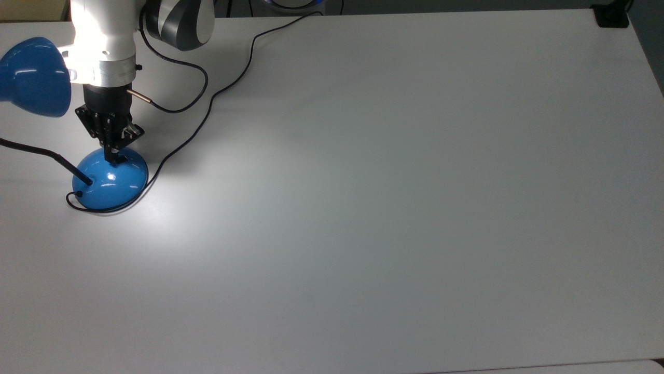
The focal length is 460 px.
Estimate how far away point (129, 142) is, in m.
0.808
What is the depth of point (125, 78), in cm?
73.2
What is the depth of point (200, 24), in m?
0.726
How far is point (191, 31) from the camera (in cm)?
72.3
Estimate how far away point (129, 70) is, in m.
0.731
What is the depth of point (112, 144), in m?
0.828
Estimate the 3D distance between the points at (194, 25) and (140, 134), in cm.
21.9
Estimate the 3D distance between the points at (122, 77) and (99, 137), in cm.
15.9
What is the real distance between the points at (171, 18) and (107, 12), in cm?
9.5
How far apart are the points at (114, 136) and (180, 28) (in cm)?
24.1
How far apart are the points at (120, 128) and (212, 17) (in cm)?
24.7
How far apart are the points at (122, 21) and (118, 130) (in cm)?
20.8
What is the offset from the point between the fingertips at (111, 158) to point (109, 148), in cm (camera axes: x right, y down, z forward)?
1.0, -1.7, -3.2
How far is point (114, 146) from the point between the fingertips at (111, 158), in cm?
4.5
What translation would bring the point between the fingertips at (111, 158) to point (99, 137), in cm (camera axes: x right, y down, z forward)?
-0.1, -3.6, -4.2
